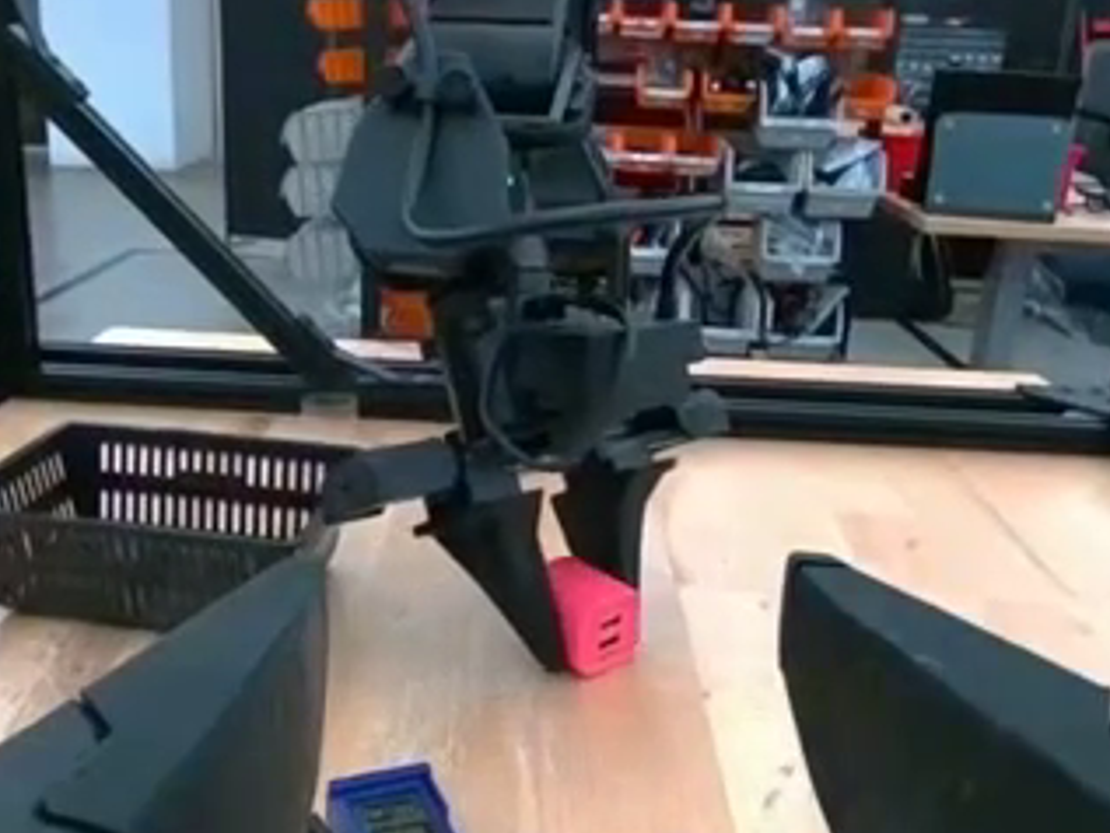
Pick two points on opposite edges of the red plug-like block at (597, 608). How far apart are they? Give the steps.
Real size ~ 4.0 cm
Endpoints: (589, 566), (610, 666)
Size in pixels = sqrt((610 - 589)**2 + (666 - 566)**2) = 102 px
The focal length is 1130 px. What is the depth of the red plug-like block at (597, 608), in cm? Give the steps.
Distance from the camera = focal length * real size / size in pixels = 1130 * 4.0 / 102 = 44.3 cm
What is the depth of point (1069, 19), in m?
4.309
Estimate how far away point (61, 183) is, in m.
5.332
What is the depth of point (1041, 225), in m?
2.087
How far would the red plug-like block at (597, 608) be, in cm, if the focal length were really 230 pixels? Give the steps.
Distance from the camera = focal length * real size / size in pixels = 230 * 4.0 / 102 = 9.0 cm
